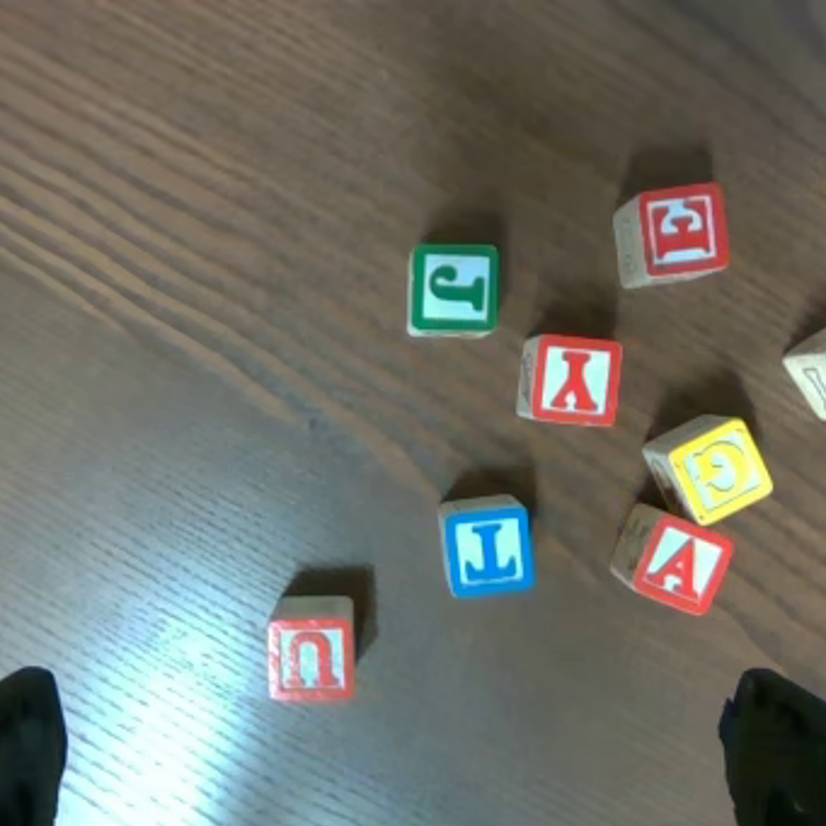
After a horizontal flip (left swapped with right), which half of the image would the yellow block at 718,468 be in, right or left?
left

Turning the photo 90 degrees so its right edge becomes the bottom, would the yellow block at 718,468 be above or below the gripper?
below

